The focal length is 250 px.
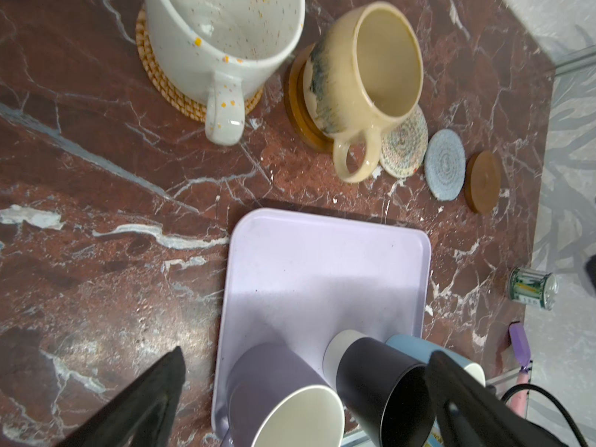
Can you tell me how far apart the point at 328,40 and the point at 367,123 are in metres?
0.07

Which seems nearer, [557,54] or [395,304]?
[395,304]

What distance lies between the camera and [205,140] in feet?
0.76

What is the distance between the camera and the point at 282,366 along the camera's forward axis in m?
0.22

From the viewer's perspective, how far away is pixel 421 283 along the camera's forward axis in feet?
1.27

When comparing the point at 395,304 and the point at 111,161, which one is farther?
the point at 395,304

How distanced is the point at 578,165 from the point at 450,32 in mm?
528

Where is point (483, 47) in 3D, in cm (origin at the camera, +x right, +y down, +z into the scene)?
(33.6, -29.9, 44.4)

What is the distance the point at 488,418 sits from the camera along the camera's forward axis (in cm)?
6.3

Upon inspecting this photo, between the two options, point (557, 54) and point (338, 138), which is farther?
point (557, 54)

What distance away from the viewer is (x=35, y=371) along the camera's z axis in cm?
18.7

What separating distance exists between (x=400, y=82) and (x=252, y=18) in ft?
0.47

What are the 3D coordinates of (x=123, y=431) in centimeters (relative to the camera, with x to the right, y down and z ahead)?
(-4.5, 5.1, 6.6)

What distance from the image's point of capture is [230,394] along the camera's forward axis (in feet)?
0.76

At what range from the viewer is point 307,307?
292 millimetres

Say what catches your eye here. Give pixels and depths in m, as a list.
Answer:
- small tin can (532,287): 0.515 m

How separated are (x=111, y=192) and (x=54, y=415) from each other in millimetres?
162

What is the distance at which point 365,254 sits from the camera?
33.1 centimetres
